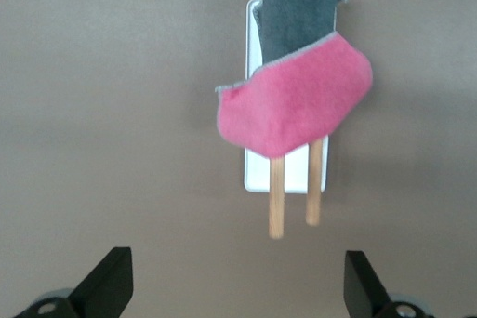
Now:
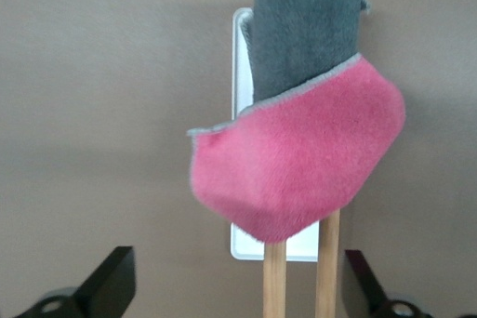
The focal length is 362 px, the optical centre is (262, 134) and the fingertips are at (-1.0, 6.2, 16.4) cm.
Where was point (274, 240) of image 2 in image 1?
[276, 156]
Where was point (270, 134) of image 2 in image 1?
[274, 84]
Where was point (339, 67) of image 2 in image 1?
[321, 40]
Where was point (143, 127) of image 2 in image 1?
[178, 89]
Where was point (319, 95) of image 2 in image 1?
[307, 59]
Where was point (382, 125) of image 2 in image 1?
[353, 82]
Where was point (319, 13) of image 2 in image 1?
[307, 3]
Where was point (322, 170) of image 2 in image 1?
[309, 110]
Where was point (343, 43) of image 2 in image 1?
[324, 24]
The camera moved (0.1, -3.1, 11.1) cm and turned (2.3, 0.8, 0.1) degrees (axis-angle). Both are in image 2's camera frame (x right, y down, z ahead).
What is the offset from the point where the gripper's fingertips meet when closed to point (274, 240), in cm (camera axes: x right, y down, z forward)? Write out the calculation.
Match in image 1: (276, 156)
Lens distortion: small
With the camera's turn undone = (276, 156) rotated by (-2.3, -0.8, -0.1) degrees = (271, 171)
Shift in y = 171 - 240 = -69 px
Pixels from centre = 171 - 134 = 37 px
Depth = (focal length * move down - pixels from centre * move ahead) / shift = (362 * (-3.1) - 37 * 11.1) / (-69) = (-1122.2 - 410.7) / (-69) = -1532.9 / (-69) = 22.2 cm
Right of the camera = (x - centre x) * depth / focal length = (274 - 262) * 22.2 / 362 = 0.7 cm
Down from the camera = (y - centre y) * depth / focal length = (240 - 134) * 22.2 / 362 = 6.5 cm
From the fingertips = (right, down, depth) - fingertips = (0.7, 6.5, 22.2) - (-1.0, 6.2, 16.4) = (1.7, 0.3, 5.8) cm
Would the fingertips close on that exact spot? no
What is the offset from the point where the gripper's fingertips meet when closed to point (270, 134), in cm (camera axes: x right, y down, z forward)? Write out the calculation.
Match in image 1: (274, 84)
Lens distortion: small
With the camera's turn undone = (274, 84) rotated by (-2.3, -0.8, -0.1) degrees = (269, 99)
Shift in y = 99 - 134 = -35 px
Pixels from centre = 99 - 134 = -35 px
Depth = (focal length * move down - pixels from centre * move ahead) / shift = (362 * (-3.1) - (-35) * 11.1) / (-35) = (-1122.2 - (-388.5)) / (-35) = -733.7 / (-35) = 21.0 cm
Right of the camera = (x - centre x) * depth / focal length = (270 - 262) * 21.0 / 362 = 0.5 cm
Down from the camera = (y - centre y) * depth / focal length = (134 - 134) * 21.0 / 362 = 0.0 cm
From the fingertips = (right, down, depth) - fingertips = (0.5, 0.0, 21.0) - (-1.0, 6.2, 16.4) = (1.5, -6.2, 4.6) cm
Would the fingertips close on that exact spot? no
